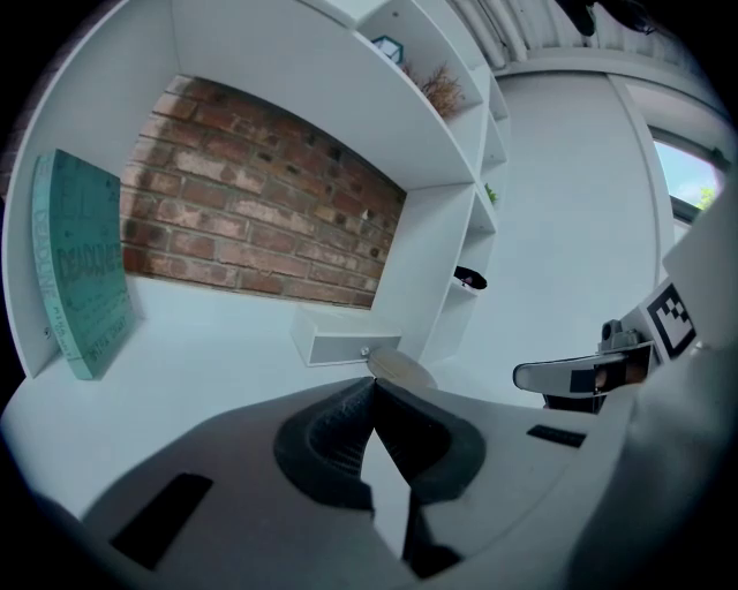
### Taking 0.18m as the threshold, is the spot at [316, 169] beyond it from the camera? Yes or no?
yes

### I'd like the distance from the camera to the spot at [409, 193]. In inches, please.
Somewhere near 20.3in.

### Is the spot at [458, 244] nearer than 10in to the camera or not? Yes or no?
no

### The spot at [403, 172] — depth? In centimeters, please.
42.9cm or so.

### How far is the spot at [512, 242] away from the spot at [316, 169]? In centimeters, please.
Around 69.4cm.

